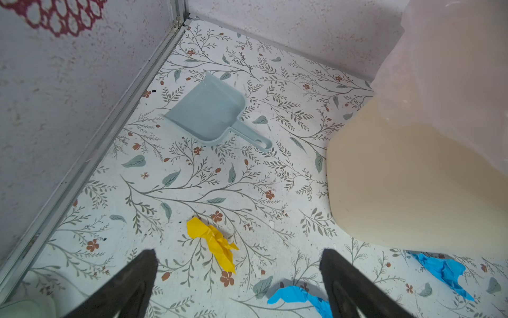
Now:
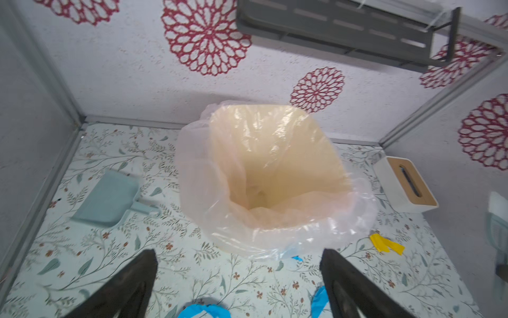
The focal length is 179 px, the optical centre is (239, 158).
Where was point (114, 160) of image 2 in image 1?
[216, 66]
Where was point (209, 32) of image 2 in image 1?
out of view
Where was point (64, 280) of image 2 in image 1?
[147, 184]
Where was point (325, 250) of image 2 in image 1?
on the gripper
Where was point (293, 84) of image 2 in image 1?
out of view
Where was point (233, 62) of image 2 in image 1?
out of view
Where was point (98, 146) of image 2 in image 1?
[201, 45]
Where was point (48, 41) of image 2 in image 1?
out of view
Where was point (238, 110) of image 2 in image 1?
out of view
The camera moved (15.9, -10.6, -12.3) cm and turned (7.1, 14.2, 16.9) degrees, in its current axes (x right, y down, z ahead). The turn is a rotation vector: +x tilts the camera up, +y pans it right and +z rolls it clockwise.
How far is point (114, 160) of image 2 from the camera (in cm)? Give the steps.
In image 1: (216, 66)
Lens distortion: small, but non-square pixels can throw off triangulation
Depth by eye: about 49.3 cm
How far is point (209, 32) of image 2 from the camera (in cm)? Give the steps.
In image 1: out of view, so can't triangulate
Depth by eye: about 41.9 cm
